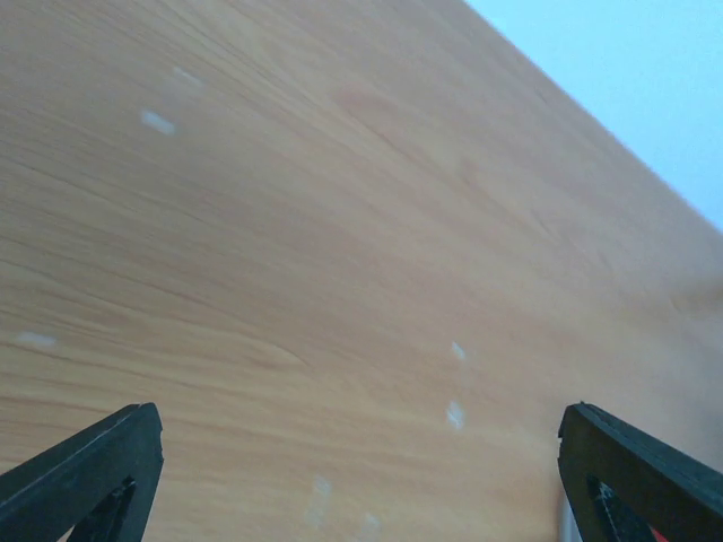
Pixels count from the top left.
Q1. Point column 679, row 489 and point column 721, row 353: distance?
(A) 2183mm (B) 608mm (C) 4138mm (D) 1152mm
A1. (B) 608mm

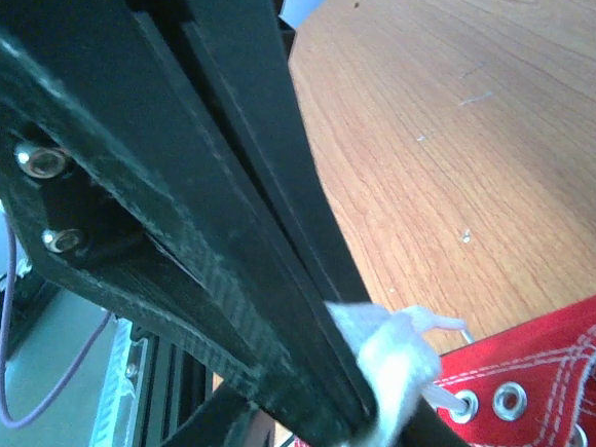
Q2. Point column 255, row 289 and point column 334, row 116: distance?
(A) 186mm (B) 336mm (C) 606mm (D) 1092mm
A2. (B) 336mm

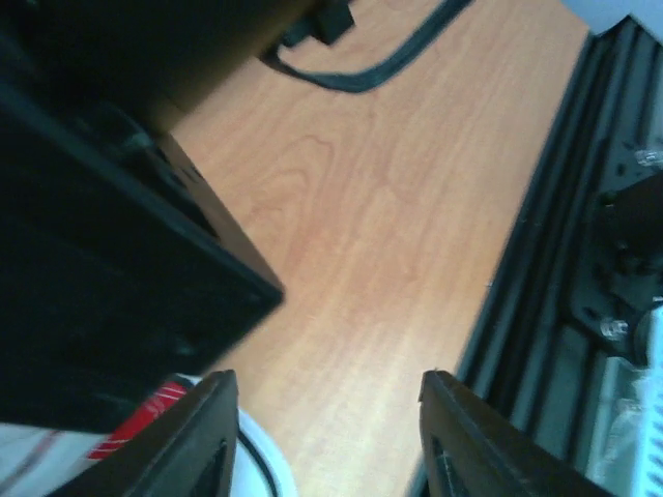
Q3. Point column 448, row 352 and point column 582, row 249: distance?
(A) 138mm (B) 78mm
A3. (A) 138mm

